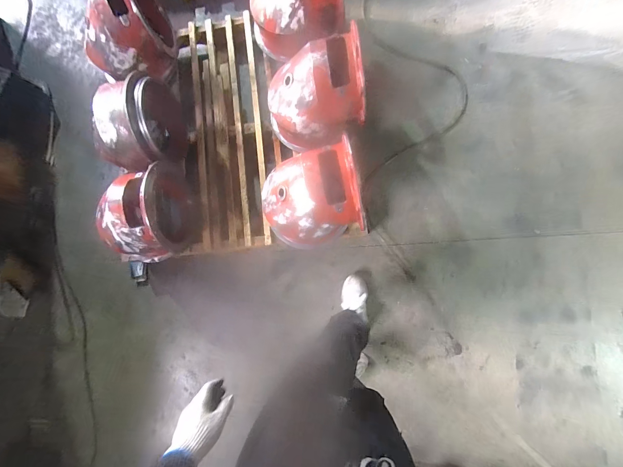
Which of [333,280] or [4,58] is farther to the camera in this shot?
[4,58]

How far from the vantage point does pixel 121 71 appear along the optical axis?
1197 mm

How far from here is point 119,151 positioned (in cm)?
106.6

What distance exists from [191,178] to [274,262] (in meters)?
0.545

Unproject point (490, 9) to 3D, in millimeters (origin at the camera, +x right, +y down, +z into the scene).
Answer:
(835, -1043, 1360)

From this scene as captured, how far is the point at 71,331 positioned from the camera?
1.434m

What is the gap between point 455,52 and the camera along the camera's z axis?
130.5cm

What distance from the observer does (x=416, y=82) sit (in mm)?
1318

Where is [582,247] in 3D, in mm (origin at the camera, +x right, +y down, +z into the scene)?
(1094, 58, 1177)

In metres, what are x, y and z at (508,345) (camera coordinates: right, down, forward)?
(0.808, 0.459, 1.196)

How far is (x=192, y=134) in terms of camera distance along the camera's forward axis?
52.78 inches

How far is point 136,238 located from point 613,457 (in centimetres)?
194.1

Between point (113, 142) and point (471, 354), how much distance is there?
1620 millimetres

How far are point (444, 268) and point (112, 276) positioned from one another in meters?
1.562

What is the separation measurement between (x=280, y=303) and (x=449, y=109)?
1159mm

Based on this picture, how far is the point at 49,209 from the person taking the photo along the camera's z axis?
5.069 feet

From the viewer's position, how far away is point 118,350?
4.654 feet

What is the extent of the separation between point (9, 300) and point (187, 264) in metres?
1.043

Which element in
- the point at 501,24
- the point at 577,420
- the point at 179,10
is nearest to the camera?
the point at 577,420

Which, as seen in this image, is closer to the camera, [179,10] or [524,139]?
[524,139]

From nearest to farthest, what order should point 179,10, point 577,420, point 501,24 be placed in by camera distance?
point 577,420, point 501,24, point 179,10

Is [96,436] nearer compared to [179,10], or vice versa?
[96,436]

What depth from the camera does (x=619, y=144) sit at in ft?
3.798
